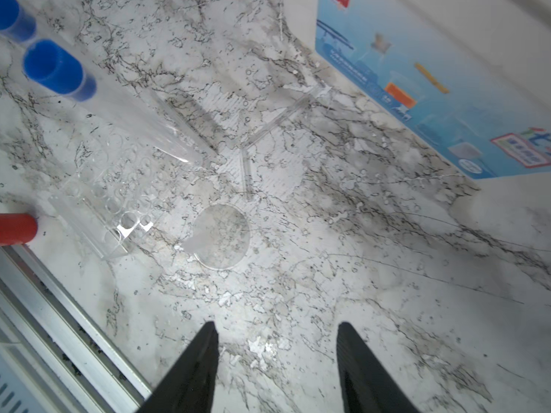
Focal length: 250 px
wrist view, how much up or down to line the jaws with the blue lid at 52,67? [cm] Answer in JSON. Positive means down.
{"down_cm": -8.6}
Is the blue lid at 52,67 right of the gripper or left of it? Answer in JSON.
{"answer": "left"}
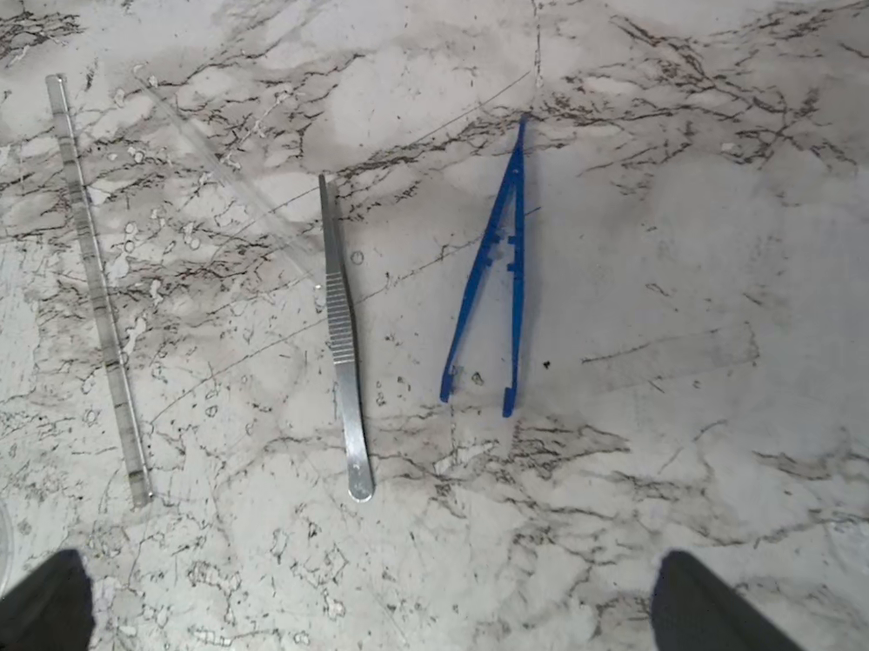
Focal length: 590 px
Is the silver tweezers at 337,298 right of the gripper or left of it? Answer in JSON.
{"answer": "left"}
